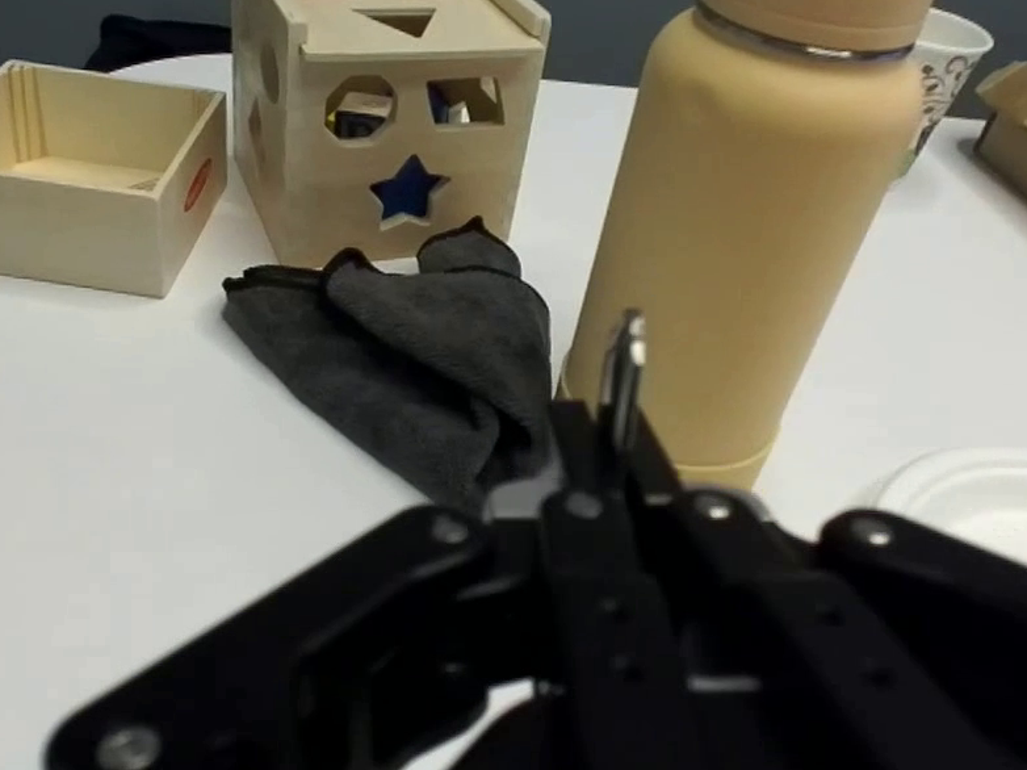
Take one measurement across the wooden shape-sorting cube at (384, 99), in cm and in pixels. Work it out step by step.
Real size ≈ 18.1 cm
Edges: (233, 99), (535, 99)
Apparent size = 535 - 233 = 302 px
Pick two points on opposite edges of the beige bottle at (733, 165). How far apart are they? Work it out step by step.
Real size ≈ 8.4 cm
Edges: (625, 148), (885, 190)
Apparent size = √((885 - 625)² + (190 - 148)²) = 263 px
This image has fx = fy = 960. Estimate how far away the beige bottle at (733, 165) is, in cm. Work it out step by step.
Depth = focal length × real size / apparent size = 960 × 8.4 / 263 = 30.7 cm
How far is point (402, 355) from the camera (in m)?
0.452
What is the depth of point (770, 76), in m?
0.293
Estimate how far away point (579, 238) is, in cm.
59.9
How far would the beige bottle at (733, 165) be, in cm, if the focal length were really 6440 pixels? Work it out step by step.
Depth = focal length × real size / apparent size = 6440 × 8.4 / 263 = 205.7 cm
